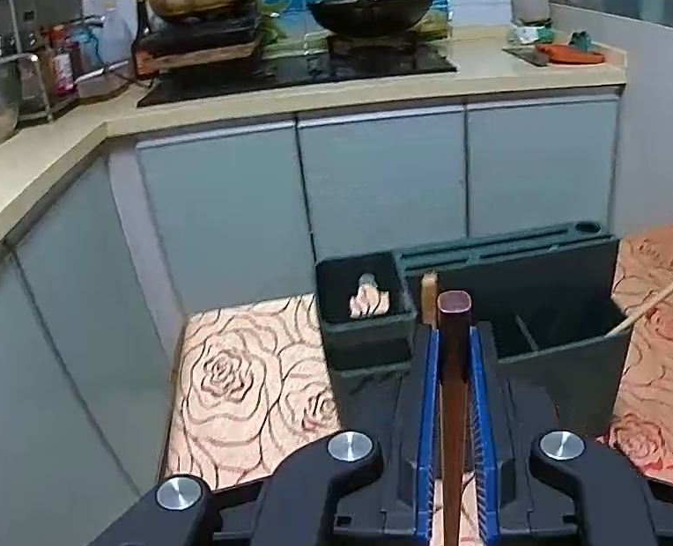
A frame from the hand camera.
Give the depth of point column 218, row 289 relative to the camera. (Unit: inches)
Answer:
approx. 52 inches
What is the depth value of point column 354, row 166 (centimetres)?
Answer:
approx. 117 centimetres
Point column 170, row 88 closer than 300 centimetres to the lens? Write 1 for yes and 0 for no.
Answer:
1
